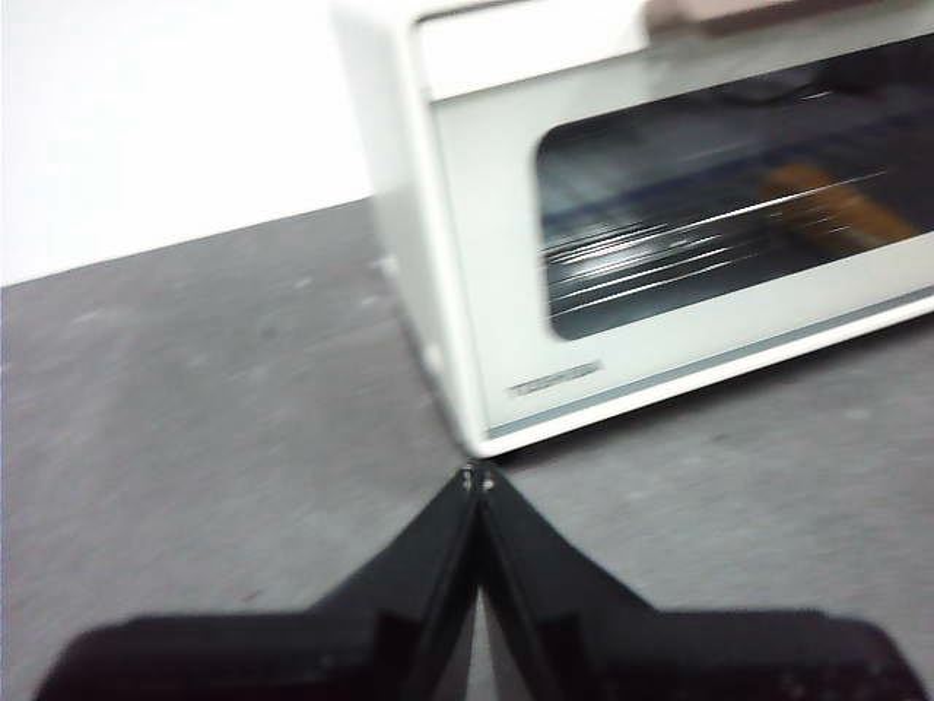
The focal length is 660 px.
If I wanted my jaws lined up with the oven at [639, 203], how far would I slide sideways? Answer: right 0.061m
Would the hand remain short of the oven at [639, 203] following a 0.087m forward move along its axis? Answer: yep
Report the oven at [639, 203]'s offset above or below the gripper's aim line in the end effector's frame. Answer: up 0.035m
